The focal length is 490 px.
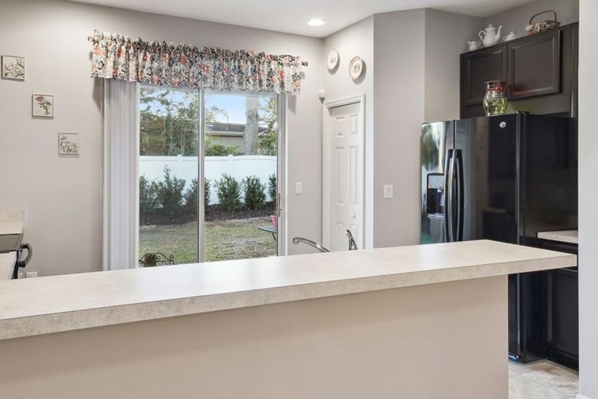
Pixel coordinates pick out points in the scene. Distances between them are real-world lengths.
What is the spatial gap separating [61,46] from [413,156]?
3.15m

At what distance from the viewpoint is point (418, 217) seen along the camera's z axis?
14.6 feet

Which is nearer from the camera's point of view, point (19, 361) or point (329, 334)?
point (19, 361)

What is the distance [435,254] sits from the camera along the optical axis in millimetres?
1706

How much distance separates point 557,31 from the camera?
364cm

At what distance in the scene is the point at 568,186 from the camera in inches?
149

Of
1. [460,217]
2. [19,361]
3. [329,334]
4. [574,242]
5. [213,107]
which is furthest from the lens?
[213,107]

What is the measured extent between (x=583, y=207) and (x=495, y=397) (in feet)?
4.86

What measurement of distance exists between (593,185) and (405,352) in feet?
5.83

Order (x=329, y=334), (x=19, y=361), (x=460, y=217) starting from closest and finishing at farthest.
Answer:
(x=19, y=361) → (x=329, y=334) → (x=460, y=217)

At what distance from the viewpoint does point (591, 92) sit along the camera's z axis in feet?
9.01

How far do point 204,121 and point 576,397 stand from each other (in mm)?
3504

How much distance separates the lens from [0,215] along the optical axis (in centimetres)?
364

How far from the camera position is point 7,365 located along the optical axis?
1013 mm

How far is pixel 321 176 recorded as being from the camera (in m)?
5.17

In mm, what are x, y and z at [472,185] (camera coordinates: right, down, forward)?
(1300, -119, 3823)

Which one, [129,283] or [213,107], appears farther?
[213,107]

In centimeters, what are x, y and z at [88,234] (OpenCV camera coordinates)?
(-179, 30, 401)

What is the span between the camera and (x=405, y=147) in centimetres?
440

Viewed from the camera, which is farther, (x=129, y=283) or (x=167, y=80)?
(x=167, y=80)

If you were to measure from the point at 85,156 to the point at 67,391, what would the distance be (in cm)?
327

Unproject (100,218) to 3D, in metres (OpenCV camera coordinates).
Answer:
(-1.71, 0.16, 4.05)

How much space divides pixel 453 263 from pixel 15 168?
3.50 meters
